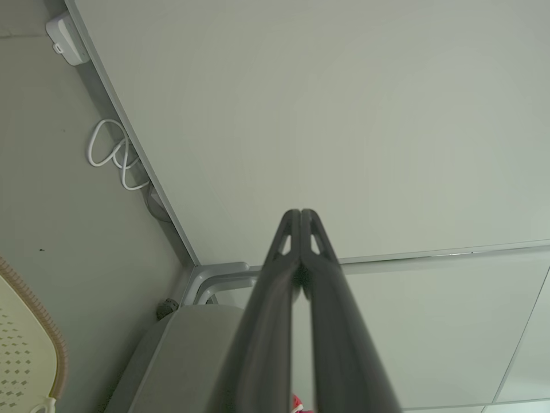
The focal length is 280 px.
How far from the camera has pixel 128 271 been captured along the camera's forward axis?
2.566 feet

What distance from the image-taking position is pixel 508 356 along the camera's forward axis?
1.07 m

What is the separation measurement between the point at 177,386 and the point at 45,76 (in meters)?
0.68

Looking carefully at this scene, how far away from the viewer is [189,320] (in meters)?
0.72

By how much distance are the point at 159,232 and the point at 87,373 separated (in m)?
0.41

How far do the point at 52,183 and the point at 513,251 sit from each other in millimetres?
1190

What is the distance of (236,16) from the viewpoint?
557 mm

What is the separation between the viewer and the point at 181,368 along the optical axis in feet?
2.00

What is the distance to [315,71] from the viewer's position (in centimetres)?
59.4

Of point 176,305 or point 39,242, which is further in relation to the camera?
point 176,305

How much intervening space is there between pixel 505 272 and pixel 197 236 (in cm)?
98.5

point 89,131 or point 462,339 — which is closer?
point 89,131

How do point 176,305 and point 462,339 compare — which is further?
point 462,339

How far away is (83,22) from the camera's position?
60.1 centimetres

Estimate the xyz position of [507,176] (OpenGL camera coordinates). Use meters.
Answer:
(0.607, 0.077, -0.659)

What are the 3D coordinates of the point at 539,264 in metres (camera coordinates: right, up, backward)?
(0.822, -0.182, -0.773)

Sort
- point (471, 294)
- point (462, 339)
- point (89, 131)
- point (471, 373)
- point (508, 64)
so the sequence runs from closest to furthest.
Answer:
point (508, 64), point (89, 131), point (471, 294), point (462, 339), point (471, 373)

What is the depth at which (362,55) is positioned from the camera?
563mm

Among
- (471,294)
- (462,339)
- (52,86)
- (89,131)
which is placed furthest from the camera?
(462,339)

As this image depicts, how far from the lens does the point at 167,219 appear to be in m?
0.95

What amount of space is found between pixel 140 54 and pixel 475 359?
62.12 inches

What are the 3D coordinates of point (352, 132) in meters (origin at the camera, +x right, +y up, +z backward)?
(0.187, 0.181, -0.660)

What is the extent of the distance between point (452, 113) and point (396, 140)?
136 millimetres
